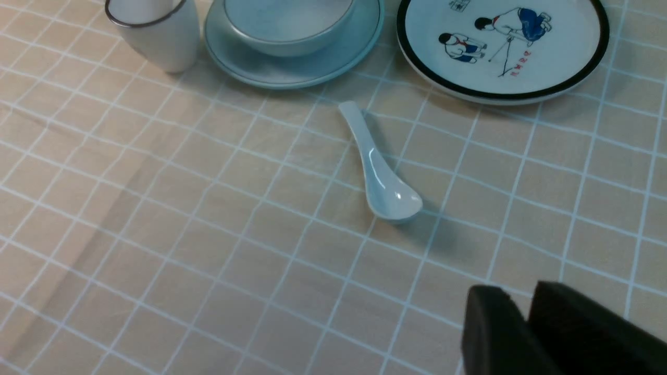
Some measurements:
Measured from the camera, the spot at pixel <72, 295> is 38.4cm away.
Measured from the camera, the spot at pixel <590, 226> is 37.2cm away.
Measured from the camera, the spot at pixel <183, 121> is 45.6cm away.
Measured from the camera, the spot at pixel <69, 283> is 38.9cm away.
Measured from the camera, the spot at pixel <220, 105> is 46.1cm away.
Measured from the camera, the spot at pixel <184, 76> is 48.3cm away.
